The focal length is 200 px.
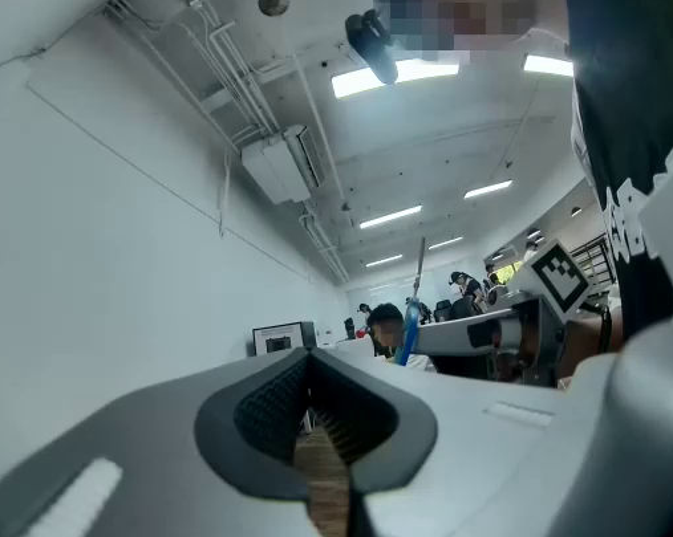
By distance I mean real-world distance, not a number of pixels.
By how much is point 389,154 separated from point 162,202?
2.985m

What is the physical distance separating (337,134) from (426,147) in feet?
5.063

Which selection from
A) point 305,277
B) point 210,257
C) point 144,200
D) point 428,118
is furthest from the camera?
point 305,277

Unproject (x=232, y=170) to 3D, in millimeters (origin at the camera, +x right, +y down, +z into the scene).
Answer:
(-1304, -1257, 2164)

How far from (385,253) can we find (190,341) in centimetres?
522.5

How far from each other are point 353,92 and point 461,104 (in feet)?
5.605

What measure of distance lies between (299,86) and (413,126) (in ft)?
5.544

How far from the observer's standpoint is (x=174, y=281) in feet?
3.223

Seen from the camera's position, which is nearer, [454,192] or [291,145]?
[291,145]

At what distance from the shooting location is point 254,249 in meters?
2.200

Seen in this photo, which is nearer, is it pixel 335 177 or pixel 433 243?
pixel 335 177

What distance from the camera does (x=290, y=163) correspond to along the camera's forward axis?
193.4cm

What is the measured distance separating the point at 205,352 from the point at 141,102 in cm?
189.5

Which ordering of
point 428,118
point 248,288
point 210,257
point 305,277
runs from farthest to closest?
1. point 305,277
2. point 428,118
3. point 248,288
4. point 210,257

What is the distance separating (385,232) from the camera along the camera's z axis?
492.2 cm

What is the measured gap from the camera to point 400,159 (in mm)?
2943

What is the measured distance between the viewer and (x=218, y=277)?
1.430 metres

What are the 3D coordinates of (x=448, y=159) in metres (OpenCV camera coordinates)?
(2.060, -1.894, 3.144)

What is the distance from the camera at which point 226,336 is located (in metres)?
1.319

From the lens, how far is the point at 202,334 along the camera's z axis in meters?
1.094

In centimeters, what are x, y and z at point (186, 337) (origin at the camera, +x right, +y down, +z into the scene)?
(-86.0, 42.8, 96.1)

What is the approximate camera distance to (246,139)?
6.421ft

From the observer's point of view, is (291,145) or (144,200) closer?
(144,200)
